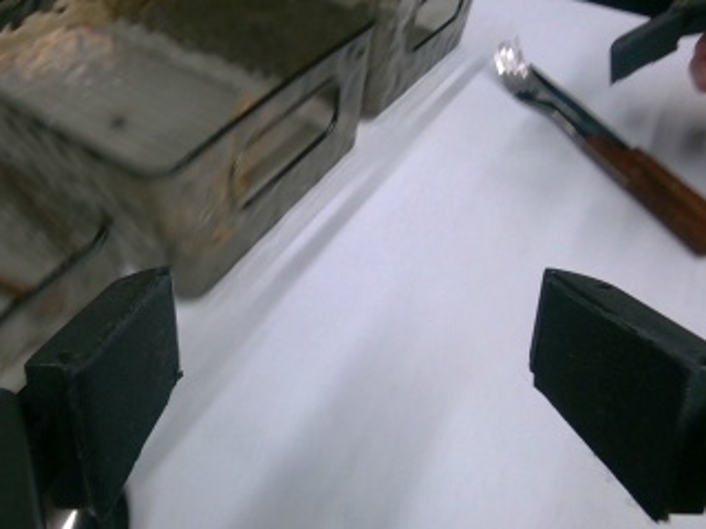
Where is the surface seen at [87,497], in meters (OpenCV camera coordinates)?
(-0.038, 0.033, 0.065)

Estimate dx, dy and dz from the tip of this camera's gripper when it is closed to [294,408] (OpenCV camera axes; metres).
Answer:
(-0.024, 0.051, 0.074)

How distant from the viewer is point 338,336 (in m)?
0.210

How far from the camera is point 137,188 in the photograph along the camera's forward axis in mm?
157

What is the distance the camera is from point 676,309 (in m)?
0.244

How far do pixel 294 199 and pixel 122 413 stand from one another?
189 mm

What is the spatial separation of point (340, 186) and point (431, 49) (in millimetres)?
140

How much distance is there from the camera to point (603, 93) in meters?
0.364

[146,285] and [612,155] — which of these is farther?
[612,155]

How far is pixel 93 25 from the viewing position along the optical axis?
34.8cm

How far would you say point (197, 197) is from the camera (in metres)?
0.173

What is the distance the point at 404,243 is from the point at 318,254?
45 millimetres

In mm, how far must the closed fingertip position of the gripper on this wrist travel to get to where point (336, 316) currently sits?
105

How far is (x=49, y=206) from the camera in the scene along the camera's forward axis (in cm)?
21.1

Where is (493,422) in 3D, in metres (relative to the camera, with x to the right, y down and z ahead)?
(0.055, 0.063, 0.195)

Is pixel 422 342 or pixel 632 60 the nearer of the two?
pixel 422 342

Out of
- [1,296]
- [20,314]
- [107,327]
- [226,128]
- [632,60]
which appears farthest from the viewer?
[632,60]

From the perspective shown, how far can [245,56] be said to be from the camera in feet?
1.003

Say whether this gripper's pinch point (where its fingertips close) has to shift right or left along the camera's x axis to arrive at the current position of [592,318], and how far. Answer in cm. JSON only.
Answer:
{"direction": "right", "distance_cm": 3.9}

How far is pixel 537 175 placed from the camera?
29.7 cm

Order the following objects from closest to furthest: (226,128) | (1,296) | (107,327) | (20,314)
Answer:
(107,327)
(20,314)
(226,128)
(1,296)

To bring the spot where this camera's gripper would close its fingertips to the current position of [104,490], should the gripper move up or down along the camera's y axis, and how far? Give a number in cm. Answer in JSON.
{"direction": "down", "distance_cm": 2.7}

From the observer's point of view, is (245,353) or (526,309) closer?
(245,353)

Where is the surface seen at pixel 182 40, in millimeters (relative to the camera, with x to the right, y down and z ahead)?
(-120, -157, 323)

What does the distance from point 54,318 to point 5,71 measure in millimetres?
273

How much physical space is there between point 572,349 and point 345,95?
195 millimetres
